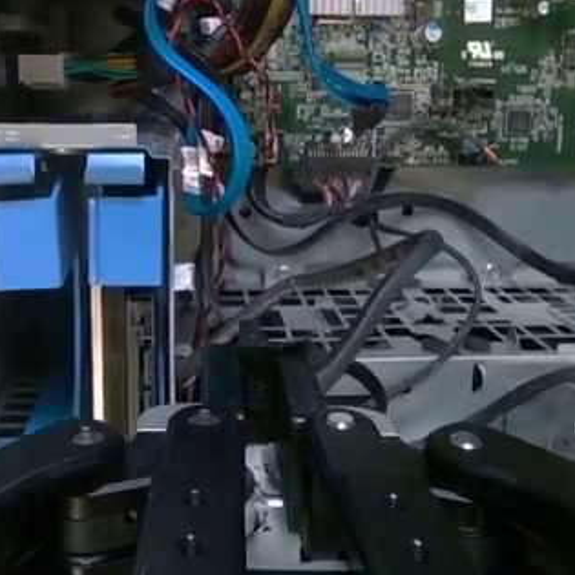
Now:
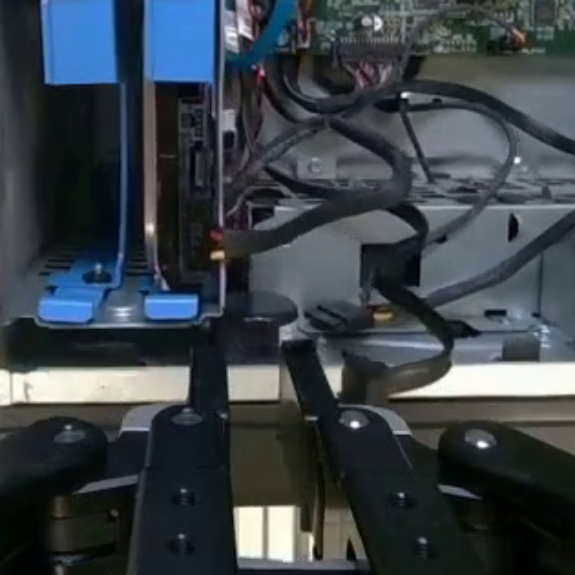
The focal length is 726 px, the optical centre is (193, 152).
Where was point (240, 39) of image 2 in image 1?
[201, 178]
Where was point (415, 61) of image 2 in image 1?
[385, 172]
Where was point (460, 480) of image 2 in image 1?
on the gripper
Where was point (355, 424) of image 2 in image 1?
on the gripper
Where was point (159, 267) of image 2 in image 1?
hidden
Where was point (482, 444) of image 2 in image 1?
on the gripper
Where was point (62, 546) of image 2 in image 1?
on the gripper
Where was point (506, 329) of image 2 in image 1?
hidden
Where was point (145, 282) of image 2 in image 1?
hidden
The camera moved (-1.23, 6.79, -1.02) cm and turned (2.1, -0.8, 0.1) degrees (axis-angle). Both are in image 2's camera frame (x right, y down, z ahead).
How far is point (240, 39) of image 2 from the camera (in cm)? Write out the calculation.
Match in image 1: (201, 178)
Lens distortion: small
With the camera's turn undone = (201, 178) rotated by (-2.1, 0.8, -0.1) degrees = (211, 205)
Shift in y = 205 − 39 = 166 px
Pixels from centre = 205 − 152 = 53 px
Depth = (focal length × move down − pixels from centre × move ahead) ÷ shift = (726 × 6.79 − 53 × (-1.02)) ÷ 166 = (4929.54 − (-54.06)) ÷ 166 = 4983.6 ÷ 166 = 30.0 cm
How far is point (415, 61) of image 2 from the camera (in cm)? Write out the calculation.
Match in image 1: (385, 172)
Lens distortion: small
With the camera's turn undone = (385, 172) rotated by (-2.1, 0.8, -0.1) degrees = (396, 198)
Shift in y = 198 − 61 = 137 px
Pixels from centre = 198 − 152 = 46 px
Depth = (focal length × move down − pixels from centre × move ahead) ÷ shift = (726 × 6.79 − 46 × (-1.02)) ÷ 137 = (4929.54 − (-46.92)) ÷ 137 = 4976.46 ÷ 137 = 36.3 cm
